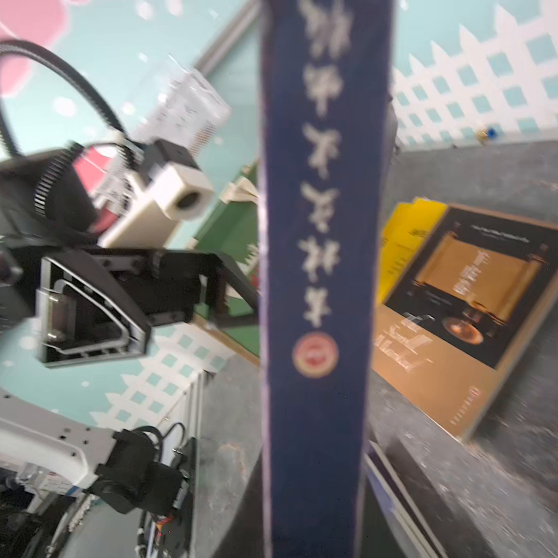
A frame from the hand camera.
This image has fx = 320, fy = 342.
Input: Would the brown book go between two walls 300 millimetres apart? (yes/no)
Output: Yes
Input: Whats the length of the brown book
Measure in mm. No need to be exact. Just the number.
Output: 208
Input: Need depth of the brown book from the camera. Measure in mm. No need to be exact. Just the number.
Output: 315
